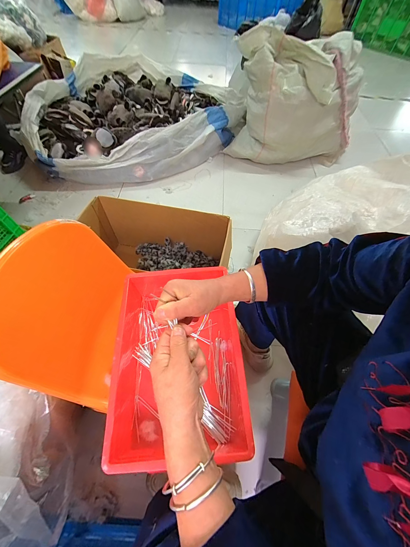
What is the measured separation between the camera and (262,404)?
763 mm

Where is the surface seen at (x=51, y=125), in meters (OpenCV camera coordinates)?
(-0.872, -0.841, 1.283)

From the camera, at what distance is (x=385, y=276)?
294mm

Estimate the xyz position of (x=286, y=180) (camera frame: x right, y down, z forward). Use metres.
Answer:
(0.489, -0.562, 1.359)

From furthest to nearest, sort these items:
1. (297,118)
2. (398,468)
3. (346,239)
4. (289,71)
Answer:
(297,118) > (289,71) > (346,239) > (398,468)

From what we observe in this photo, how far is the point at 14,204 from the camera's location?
1.176 metres

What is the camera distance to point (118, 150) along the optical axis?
119.6cm

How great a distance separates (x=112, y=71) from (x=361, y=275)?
2.068 m

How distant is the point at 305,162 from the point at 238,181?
19.25 inches

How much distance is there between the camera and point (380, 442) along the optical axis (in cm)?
24.8

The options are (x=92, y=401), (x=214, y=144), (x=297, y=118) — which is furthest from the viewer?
(x=214, y=144)

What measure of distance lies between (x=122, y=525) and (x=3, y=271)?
70.8 cm

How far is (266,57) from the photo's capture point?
988 mm

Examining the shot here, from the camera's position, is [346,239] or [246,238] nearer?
[346,239]

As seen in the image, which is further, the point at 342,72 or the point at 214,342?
the point at 342,72

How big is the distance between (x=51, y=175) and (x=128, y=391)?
130.5cm

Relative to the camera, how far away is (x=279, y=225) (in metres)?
0.747

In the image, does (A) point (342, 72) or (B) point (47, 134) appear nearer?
(A) point (342, 72)

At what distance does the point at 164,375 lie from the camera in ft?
0.889

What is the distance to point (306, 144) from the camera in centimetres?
132.0

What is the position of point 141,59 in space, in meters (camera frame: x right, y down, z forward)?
(-0.426, -1.447, 1.520)

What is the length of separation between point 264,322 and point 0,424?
574 millimetres

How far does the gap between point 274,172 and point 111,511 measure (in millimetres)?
1642
